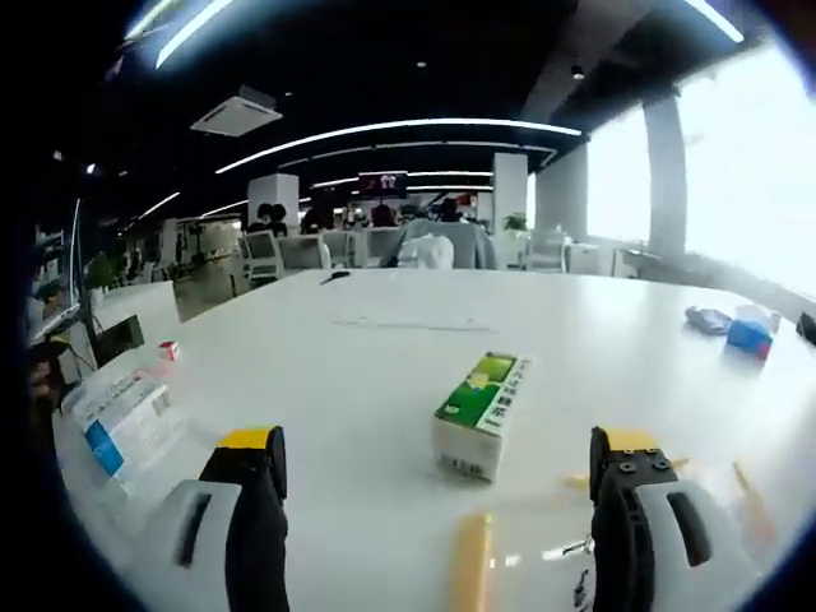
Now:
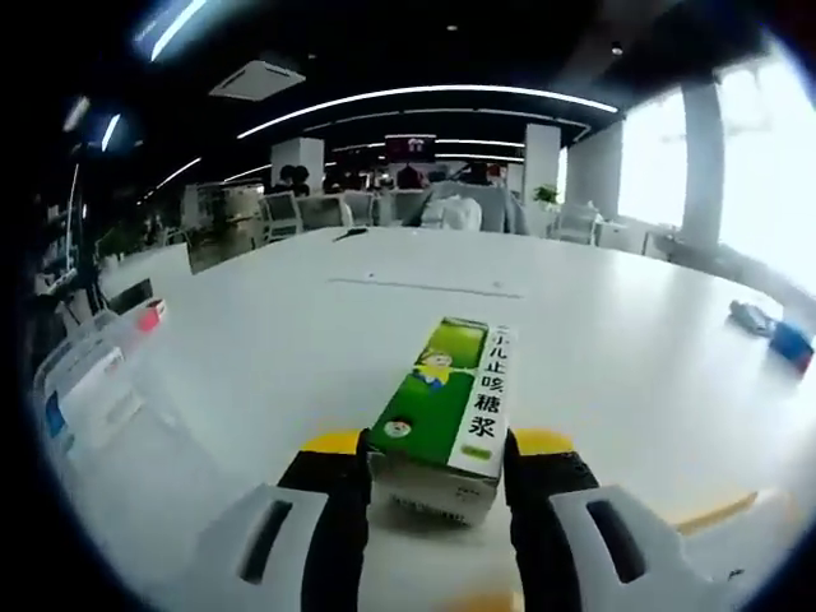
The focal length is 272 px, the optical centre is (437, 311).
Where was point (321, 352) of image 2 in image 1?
[336, 383]
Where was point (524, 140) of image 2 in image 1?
[493, 169]
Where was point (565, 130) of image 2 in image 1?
[532, 156]
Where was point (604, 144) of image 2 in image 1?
[571, 167]
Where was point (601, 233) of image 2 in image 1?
[570, 256]
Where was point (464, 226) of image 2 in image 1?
[438, 264]
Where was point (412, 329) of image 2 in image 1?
[403, 362]
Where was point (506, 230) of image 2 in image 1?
[478, 265]
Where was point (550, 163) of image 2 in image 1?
[518, 190]
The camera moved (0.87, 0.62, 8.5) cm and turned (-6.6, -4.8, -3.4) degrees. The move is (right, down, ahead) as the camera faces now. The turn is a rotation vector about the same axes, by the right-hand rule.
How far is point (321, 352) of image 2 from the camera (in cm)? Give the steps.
Match in image 1: (336, 383)
Lens distortion: too large to triangulate
Estimated depth: about 23.6 cm
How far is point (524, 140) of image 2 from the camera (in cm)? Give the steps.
Match in image 1: (493, 169)
Lens distortion: too large to triangulate
Estimated depth: about 467.1 cm
